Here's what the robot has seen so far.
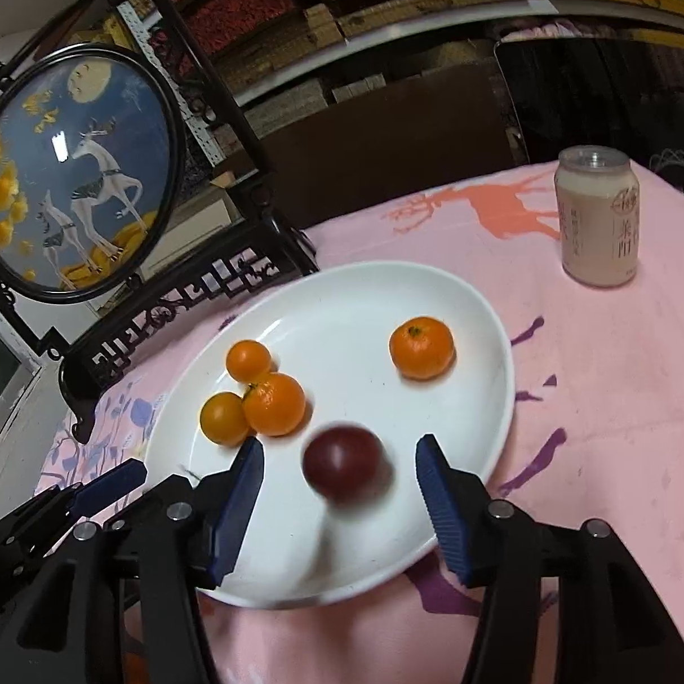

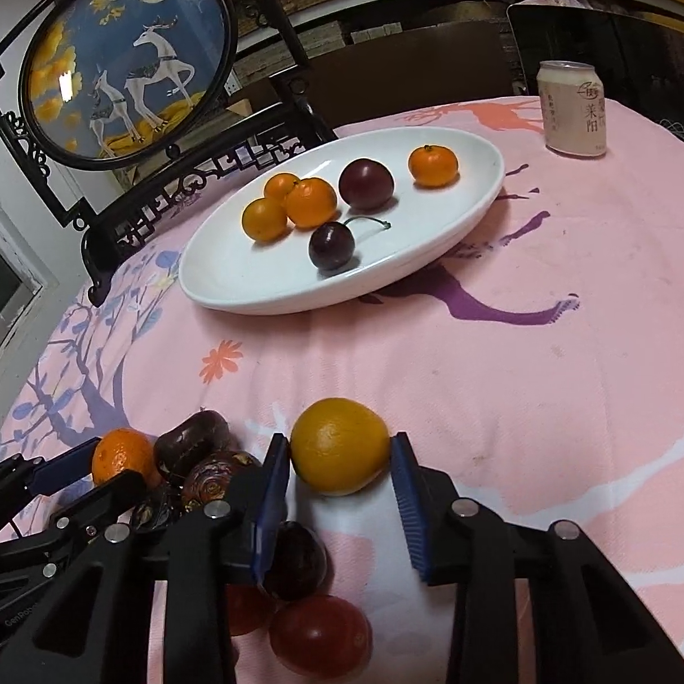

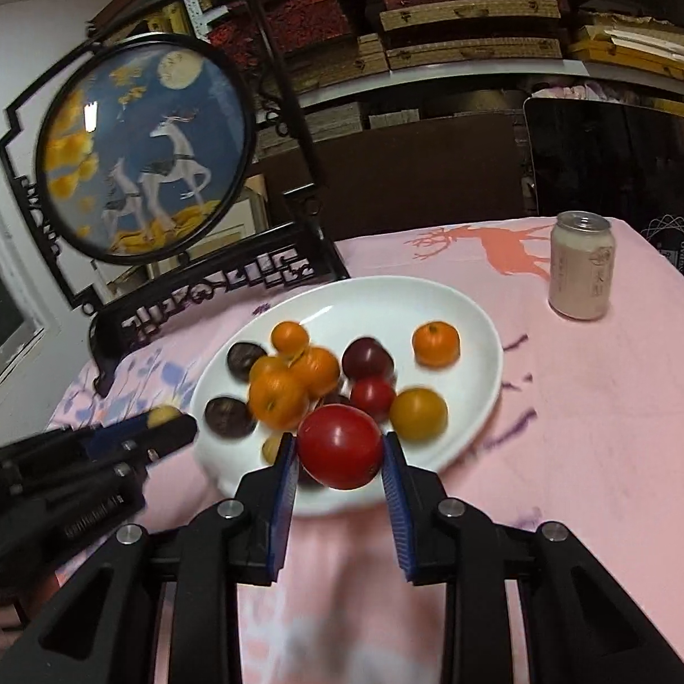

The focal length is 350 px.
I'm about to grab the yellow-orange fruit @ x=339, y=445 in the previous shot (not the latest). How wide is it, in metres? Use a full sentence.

The yellow-orange fruit @ x=339, y=445 in the previous shot (not the latest) is roughly 0.037 m across.

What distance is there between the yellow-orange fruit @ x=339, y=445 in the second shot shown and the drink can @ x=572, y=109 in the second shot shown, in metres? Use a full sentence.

Measured point to point, the yellow-orange fruit @ x=339, y=445 in the second shot shown and the drink can @ x=572, y=109 in the second shot shown are 0.320 m apart.

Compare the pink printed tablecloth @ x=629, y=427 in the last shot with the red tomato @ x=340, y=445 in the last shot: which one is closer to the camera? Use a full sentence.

Comparing the pink printed tablecloth @ x=629, y=427 in the last shot and the red tomato @ x=340, y=445 in the last shot, the smaller distance from the camera belongs to the red tomato.

